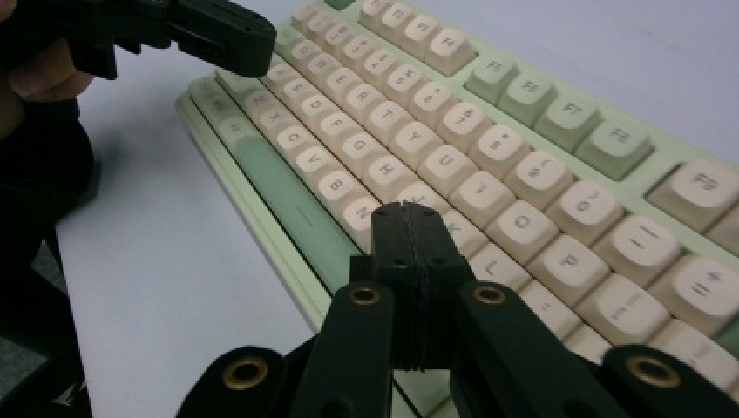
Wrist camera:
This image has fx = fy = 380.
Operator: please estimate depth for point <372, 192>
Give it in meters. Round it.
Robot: 0.16 m.
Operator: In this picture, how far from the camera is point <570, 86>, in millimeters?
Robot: Around 147 mm.
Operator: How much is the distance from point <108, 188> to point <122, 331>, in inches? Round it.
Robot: Close to 4 in.
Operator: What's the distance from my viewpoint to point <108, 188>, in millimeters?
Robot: Point <108, 188> sits about 229 mm away.
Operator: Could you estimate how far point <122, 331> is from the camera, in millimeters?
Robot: It's roughly 174 mm from the lens.
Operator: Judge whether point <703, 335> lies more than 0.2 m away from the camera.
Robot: No
